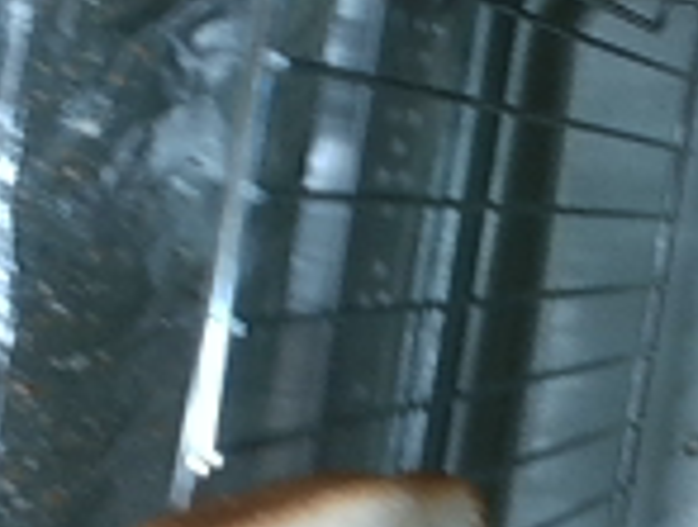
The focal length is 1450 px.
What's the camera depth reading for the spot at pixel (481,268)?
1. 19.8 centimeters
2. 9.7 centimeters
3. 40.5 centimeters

3

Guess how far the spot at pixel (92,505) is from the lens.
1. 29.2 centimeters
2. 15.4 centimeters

1

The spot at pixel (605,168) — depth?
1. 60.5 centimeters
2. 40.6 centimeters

2

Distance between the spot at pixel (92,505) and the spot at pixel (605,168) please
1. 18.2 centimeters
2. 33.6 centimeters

1

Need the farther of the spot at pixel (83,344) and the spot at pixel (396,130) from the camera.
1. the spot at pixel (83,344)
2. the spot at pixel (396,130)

2

